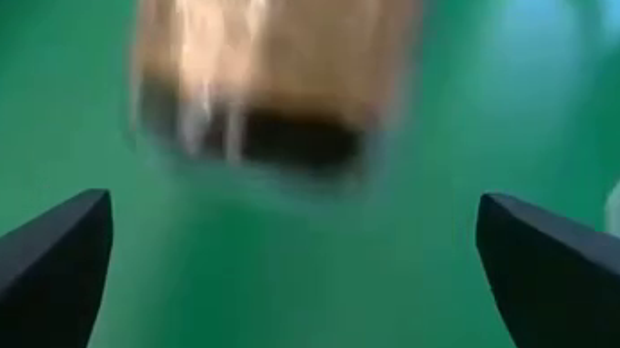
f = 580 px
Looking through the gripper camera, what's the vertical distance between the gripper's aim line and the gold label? Up by 0.040 m.
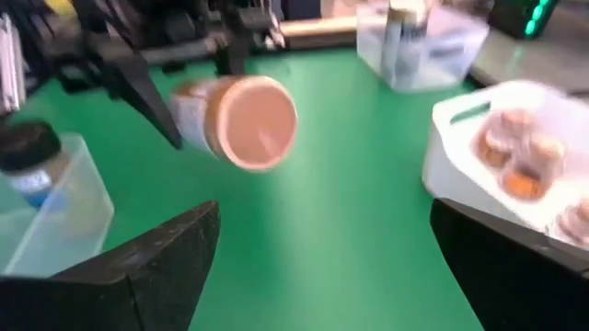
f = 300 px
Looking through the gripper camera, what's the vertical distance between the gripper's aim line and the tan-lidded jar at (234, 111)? Up by 0.024 m.
